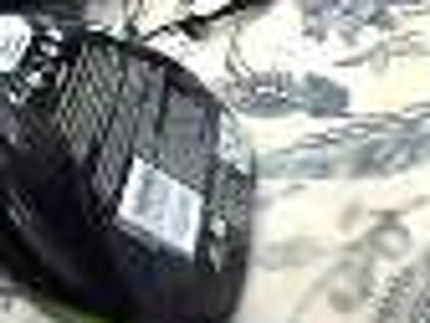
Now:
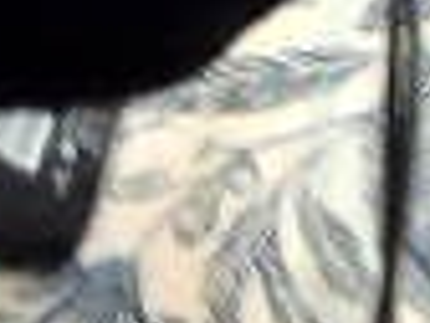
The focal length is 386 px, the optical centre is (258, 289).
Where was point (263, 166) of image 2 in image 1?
[411, 228]
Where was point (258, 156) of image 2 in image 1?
[404, 218]
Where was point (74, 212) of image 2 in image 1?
[229, 285]
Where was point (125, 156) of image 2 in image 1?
[269, 223]
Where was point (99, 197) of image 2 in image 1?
[250, 266]
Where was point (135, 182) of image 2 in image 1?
[284, 249]
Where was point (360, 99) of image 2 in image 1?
out of view
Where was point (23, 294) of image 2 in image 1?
out of view
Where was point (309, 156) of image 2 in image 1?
out of view
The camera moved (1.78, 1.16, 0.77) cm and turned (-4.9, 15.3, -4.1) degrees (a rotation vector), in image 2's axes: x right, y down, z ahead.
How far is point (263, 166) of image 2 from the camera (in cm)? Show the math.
In image 1: (411, 228)
Lens distortion: too large to triangulate
Estimated depth: about 12.6 cm
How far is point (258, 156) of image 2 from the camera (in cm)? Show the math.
In image 1: (404, 218)
Lens distortion: too large to triangulate
Estimated depth: about 12.7 cm
